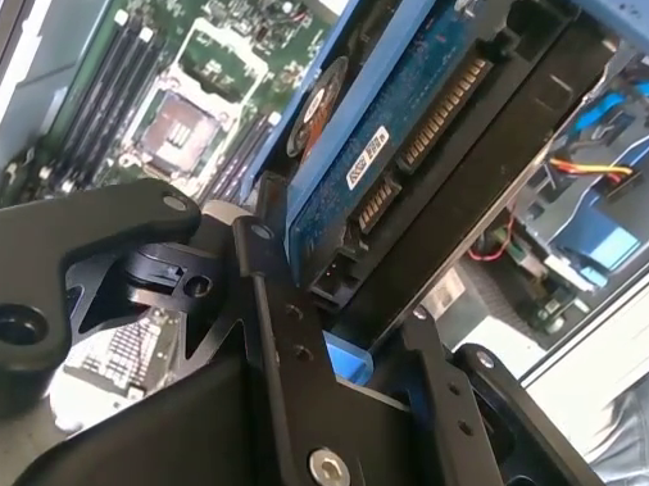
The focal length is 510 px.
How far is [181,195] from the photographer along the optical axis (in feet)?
0.362

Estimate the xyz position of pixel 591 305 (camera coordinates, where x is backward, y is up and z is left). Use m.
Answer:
(-0.377, -0.046, -0.194)

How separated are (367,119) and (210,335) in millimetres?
64

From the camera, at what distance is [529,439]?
4.01 inches

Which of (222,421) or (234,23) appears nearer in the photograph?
(222,421)

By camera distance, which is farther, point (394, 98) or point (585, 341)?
point (585, 341)

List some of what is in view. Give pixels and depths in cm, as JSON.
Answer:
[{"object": "disk", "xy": [430, 130], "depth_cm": 10.3}]

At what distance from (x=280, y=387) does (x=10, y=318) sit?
39 mm

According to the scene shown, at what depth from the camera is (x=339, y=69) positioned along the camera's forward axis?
0.548 feet

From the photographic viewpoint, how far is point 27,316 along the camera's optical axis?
0.223 ft

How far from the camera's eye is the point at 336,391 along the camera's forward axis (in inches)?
3.16

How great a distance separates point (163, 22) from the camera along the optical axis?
15.43 inches

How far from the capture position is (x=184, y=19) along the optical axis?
1.285 feet

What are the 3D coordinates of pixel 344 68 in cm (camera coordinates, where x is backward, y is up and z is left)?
(-16.4, 5.6, -0.6)

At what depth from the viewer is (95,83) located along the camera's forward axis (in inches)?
16.11

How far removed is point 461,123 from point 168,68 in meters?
0.360

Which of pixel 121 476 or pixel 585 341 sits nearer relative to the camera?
pixel 121 476

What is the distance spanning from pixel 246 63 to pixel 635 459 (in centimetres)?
97.2
